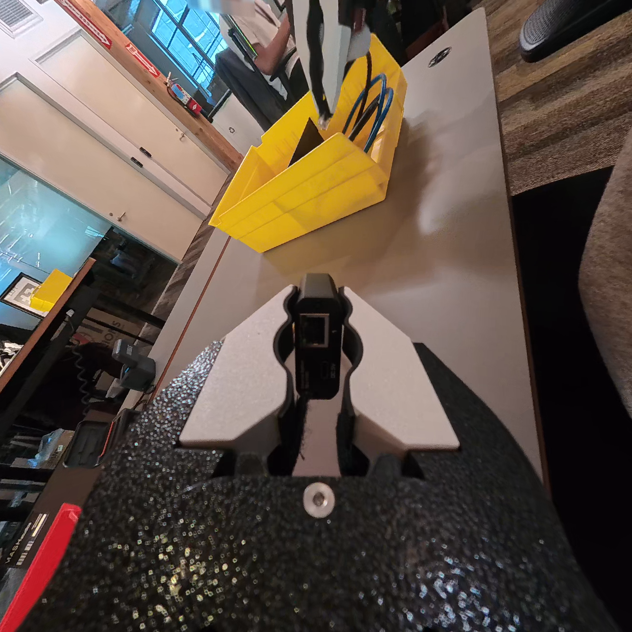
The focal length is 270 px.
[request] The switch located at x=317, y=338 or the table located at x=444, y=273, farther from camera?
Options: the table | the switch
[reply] the table
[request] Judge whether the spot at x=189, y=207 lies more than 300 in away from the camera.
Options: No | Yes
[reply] No
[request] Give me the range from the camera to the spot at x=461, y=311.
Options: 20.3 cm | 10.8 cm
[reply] 20.3 cm
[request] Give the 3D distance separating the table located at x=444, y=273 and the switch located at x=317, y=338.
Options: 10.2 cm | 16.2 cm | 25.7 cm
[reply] 16.2 cm
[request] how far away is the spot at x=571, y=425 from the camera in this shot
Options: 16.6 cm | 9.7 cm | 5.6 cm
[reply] 16.6 cm
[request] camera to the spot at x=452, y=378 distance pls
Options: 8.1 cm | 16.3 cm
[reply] 8.1 cm
